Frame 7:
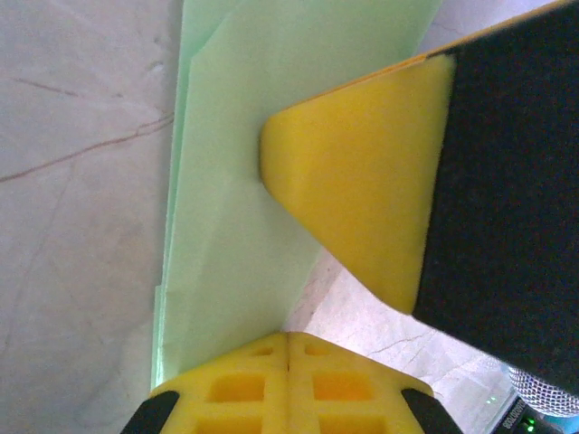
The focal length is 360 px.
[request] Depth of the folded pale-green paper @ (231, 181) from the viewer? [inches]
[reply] approximately 3 inches
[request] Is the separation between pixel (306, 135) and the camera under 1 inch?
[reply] no
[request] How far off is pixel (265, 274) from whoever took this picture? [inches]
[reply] approximately 3 inches
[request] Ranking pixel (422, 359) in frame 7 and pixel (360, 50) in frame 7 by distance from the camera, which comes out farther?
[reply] pixel (422, 359) in frame 7
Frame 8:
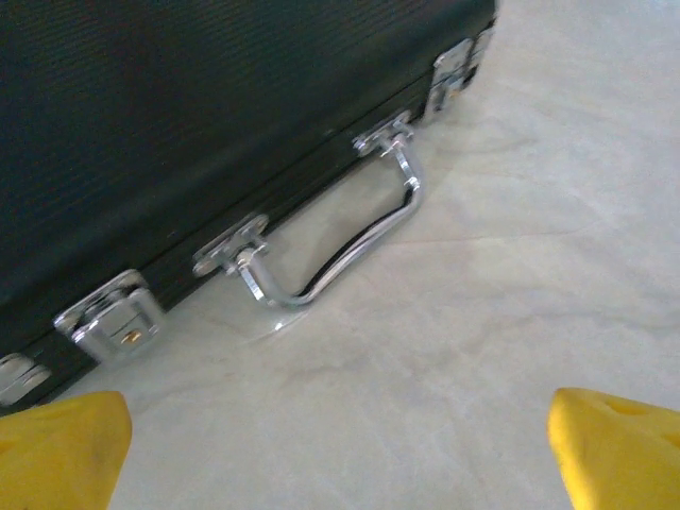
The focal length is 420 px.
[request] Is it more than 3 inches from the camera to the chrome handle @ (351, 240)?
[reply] yes
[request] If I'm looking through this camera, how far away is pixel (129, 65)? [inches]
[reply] approximately 6 inches
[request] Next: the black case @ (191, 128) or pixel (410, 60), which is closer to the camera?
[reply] the black case @ (191, 128)
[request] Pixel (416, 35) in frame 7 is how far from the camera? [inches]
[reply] approximately 4 inches
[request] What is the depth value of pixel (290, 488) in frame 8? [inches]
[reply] approximately 6 inches
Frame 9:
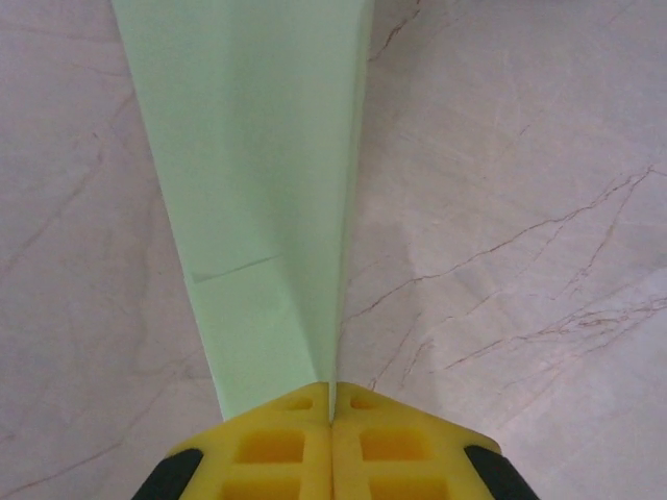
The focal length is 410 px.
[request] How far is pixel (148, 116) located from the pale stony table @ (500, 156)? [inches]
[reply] approximately 4 inches
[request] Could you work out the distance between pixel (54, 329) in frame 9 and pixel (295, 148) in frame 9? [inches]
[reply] approximately 3 inches
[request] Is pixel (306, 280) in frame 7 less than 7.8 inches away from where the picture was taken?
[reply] yes
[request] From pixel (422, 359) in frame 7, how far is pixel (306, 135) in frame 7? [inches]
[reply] approximately 6 inches
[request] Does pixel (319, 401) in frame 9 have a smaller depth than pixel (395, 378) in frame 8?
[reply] yes
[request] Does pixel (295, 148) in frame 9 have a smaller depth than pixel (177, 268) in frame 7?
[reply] no
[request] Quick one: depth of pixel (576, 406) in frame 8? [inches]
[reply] approximately 3 inches
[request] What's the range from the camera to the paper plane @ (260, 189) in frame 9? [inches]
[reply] approximately 4 inches
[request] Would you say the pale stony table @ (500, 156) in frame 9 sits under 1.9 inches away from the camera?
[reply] no
